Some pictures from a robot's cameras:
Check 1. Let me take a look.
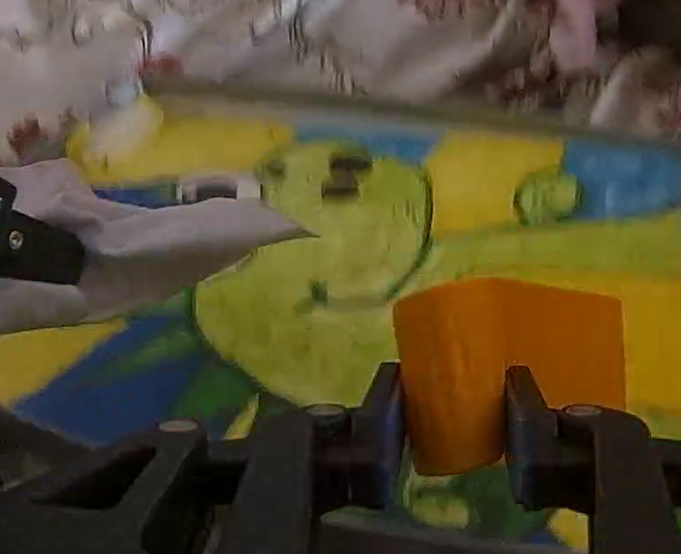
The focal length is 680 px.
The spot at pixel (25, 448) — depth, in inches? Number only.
6.9

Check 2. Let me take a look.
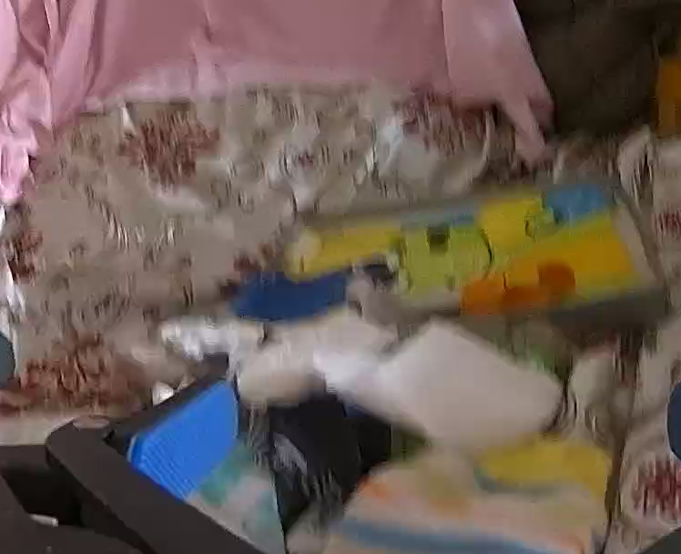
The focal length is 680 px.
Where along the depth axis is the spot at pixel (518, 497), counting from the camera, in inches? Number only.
11.9

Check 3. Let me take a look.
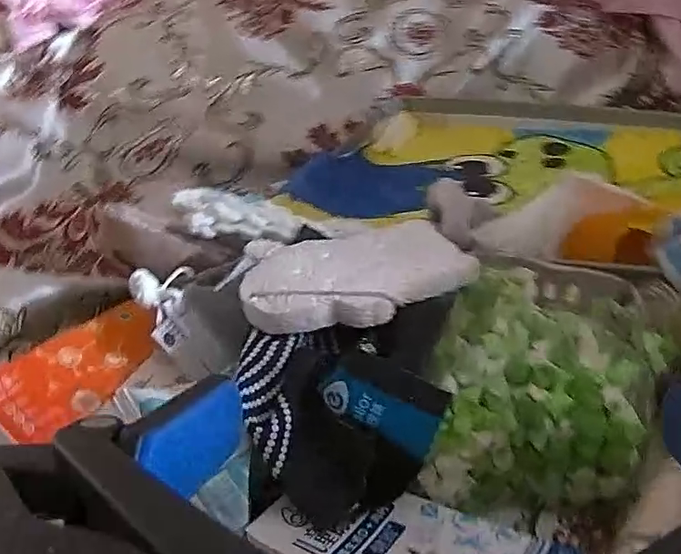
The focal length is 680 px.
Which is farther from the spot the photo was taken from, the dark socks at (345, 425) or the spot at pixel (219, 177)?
spot at pixel (219, 177)

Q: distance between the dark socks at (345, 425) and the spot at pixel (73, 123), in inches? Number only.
20.4

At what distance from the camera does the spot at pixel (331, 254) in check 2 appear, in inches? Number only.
28.3

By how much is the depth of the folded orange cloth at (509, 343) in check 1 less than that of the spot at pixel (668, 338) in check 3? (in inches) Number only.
6.1

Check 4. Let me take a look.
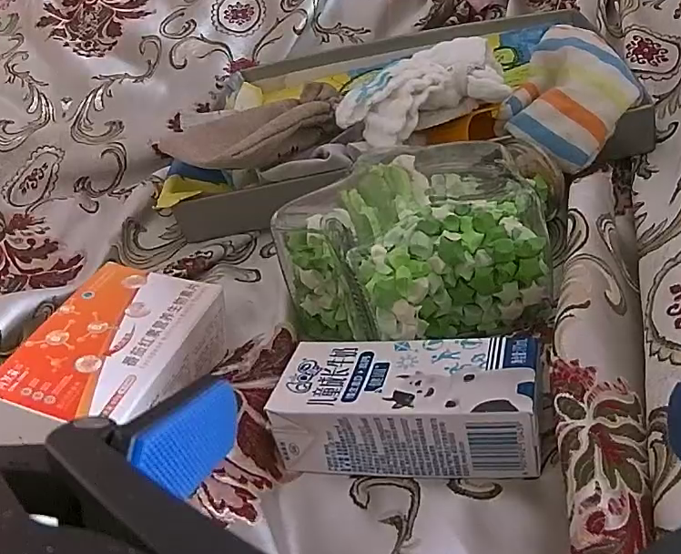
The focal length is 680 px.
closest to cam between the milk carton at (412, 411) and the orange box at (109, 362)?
milk carton

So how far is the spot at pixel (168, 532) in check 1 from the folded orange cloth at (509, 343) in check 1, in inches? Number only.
3.1

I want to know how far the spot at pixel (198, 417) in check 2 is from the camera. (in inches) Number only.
4.5

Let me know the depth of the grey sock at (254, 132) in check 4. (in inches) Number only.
17.5

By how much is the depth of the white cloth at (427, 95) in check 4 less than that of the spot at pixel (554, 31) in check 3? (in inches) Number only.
9.4

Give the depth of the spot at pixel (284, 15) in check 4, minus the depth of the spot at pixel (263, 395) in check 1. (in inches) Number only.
18.0

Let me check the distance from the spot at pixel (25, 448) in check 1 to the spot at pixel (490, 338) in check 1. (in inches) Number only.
5.3

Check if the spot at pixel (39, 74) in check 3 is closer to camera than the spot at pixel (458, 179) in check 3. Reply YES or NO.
NO

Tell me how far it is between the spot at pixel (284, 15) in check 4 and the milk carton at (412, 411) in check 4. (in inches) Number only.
22.4

